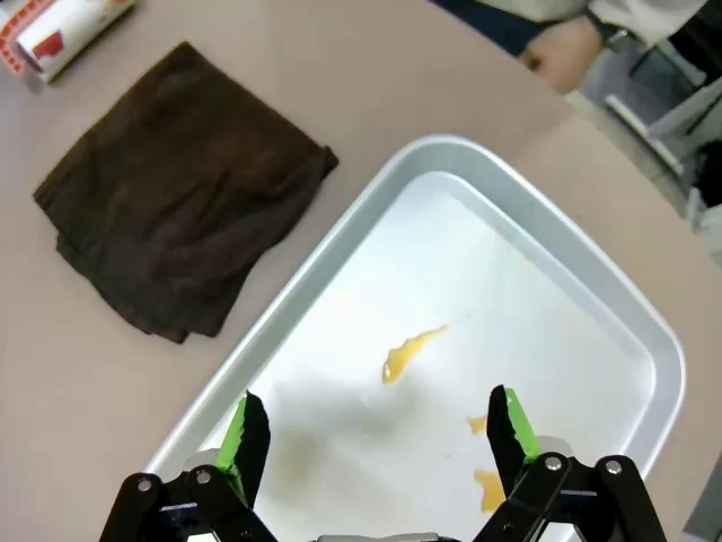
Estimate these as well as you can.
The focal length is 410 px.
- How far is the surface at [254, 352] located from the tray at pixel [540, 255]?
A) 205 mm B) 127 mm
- A)
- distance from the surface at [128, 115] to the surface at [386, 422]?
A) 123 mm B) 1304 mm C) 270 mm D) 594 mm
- C)
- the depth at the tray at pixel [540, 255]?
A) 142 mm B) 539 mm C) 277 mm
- C)
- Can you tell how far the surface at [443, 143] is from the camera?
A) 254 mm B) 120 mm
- A)
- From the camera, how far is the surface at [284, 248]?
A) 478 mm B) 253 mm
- B)
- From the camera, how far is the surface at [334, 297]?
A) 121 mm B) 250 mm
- B)
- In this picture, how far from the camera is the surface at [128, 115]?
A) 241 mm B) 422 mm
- A)
